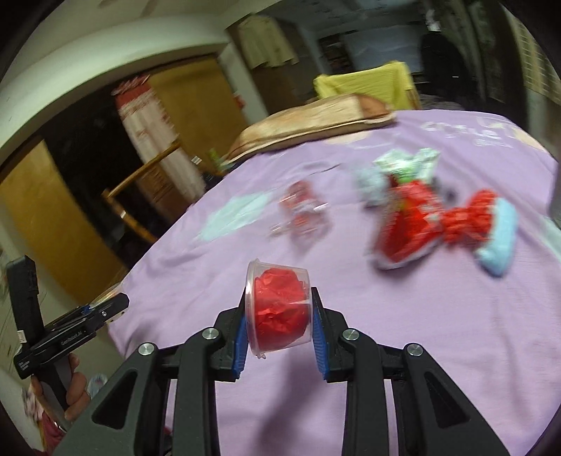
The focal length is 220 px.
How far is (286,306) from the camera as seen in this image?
0.310 ft

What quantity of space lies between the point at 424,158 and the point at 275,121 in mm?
556

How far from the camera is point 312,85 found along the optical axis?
7.763 feet

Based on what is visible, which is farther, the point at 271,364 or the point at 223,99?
the point at 223,99

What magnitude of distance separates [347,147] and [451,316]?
0.457 meters

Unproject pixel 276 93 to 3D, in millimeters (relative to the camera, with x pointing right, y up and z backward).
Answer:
(-72, 1661, -2048)

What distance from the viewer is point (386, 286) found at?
184 mm

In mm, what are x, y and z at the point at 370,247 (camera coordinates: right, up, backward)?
(98, -8, -229)

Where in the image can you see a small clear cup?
(278, 312)

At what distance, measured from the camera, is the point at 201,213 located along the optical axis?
19.54 inches

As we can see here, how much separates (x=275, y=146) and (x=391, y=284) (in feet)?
1.957

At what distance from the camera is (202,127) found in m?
1.923

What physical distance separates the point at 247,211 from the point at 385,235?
28.9cm

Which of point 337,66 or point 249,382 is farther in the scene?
point 337,66

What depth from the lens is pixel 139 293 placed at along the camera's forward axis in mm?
331

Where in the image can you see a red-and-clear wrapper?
[301, 210]

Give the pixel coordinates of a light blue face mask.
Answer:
(501, 235)

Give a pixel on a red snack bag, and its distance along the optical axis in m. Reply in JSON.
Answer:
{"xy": [410, 224], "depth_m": 0.169}

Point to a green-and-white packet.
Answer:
[408, 164]

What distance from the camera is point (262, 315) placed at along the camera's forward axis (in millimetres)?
92

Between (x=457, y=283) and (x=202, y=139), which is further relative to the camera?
(x=202, y=139)

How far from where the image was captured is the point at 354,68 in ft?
11.369
